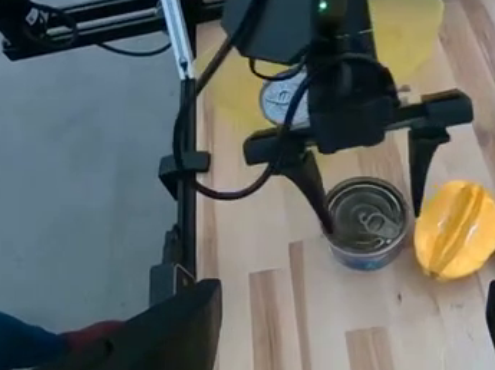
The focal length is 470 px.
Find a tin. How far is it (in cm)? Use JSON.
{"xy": [365, 227], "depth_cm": 43.1}
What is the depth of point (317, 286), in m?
0.459
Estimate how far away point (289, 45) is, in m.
0.276
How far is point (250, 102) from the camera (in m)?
0.582
